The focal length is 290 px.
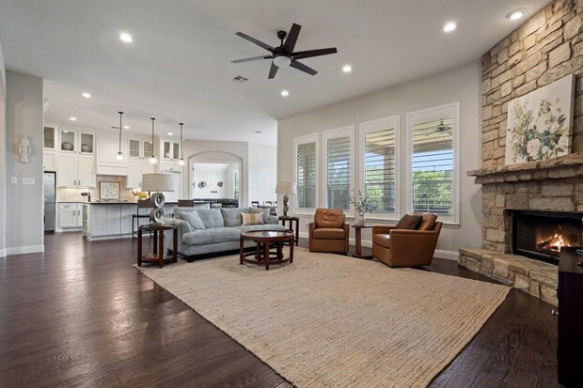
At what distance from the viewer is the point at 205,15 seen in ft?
10.8

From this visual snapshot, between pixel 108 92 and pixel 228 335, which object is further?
pixel 108 92

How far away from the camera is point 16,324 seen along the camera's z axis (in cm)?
228

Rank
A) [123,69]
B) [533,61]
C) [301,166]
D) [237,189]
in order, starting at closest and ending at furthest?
[533,61] → [123,69] → [301,166] → [237,189]

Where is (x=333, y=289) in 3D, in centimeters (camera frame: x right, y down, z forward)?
(46, 106, 316)

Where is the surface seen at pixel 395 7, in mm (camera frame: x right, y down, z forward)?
(1153, -2064, 3183)

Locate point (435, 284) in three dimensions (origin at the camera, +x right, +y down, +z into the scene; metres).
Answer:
(1.72, 1.07, 3.40)

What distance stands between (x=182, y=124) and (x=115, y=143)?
2.57m

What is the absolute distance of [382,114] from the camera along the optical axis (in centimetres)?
570

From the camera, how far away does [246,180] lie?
10711mm

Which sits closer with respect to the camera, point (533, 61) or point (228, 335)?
point (228, 335)

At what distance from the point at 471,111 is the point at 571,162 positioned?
6.75 ft

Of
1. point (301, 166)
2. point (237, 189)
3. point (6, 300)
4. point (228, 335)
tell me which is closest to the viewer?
point (228, 335)

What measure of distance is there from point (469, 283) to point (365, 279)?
122 centimetres

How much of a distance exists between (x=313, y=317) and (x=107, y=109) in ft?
23.2

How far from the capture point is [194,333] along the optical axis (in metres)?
2.20

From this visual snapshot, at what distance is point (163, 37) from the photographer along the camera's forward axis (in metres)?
3.72

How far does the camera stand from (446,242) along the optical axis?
486 cm

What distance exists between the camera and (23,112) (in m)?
4.97

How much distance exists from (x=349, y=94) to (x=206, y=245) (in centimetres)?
407

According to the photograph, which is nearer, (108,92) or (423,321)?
(423,321)

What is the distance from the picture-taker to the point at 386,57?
4.34 m

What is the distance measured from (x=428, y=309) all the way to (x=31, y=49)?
6.00 meters
